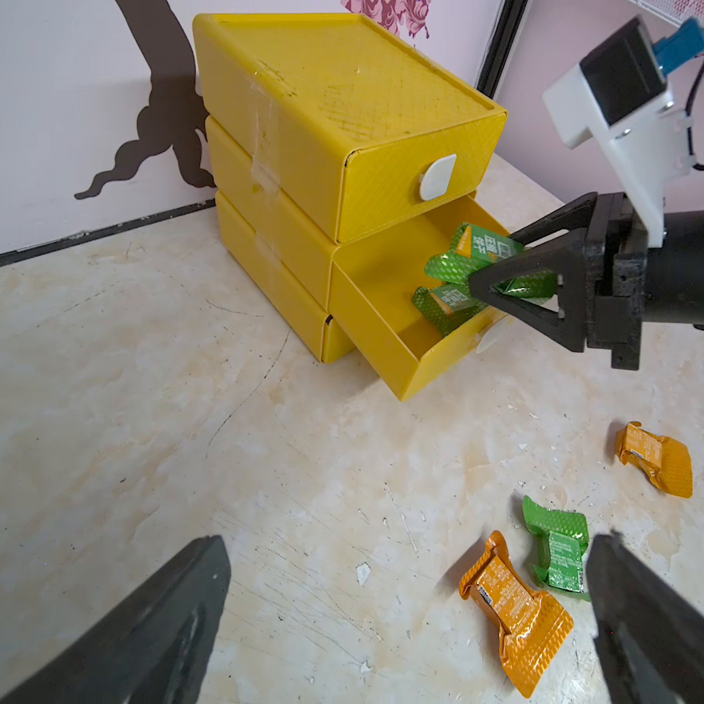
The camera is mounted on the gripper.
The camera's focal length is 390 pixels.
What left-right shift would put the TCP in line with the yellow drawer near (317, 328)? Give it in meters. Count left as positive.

0.075

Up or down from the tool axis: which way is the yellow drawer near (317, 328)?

down

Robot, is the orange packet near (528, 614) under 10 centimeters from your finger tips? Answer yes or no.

no

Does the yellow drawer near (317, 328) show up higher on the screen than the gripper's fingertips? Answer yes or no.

yes

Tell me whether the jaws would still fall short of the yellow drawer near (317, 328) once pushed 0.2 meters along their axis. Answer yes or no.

yes

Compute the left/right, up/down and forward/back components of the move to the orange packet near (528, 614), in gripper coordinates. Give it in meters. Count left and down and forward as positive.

-0.101, 0.229, 0.119

